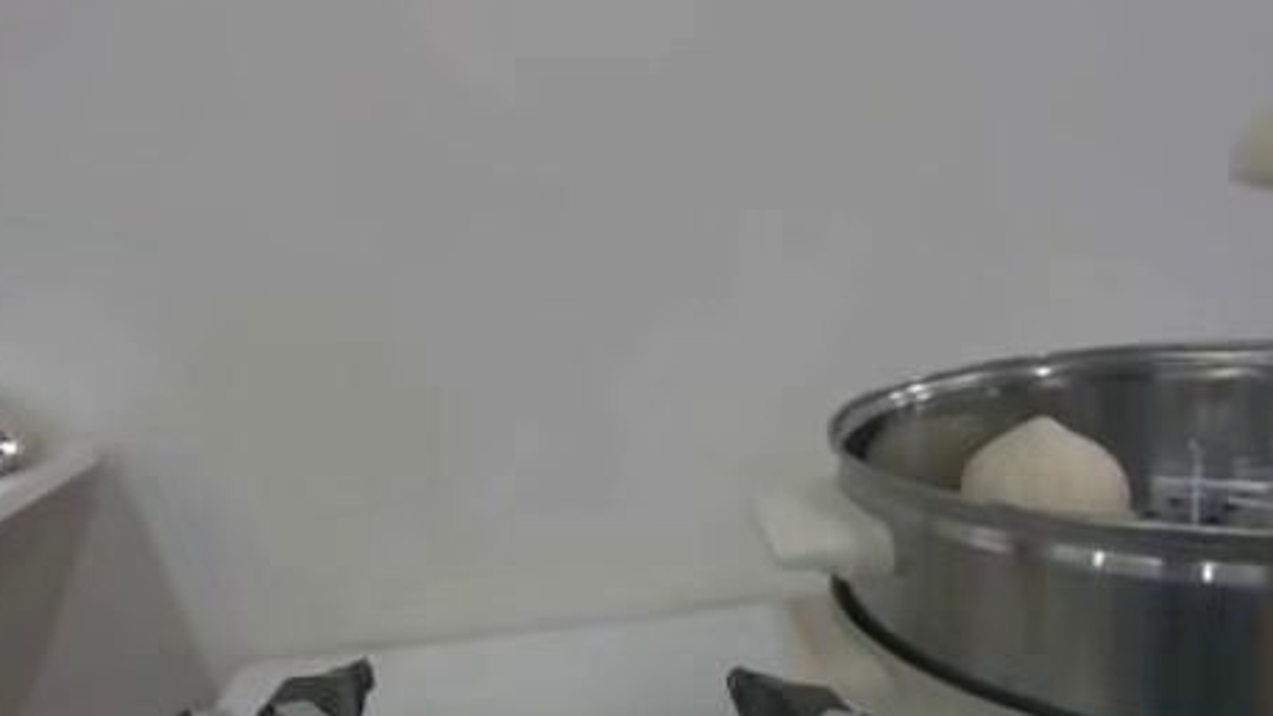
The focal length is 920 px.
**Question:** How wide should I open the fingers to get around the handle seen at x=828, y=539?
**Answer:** ~4.0 centimetres.

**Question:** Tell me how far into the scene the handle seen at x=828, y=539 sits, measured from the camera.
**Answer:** ~35.7 centimetres.

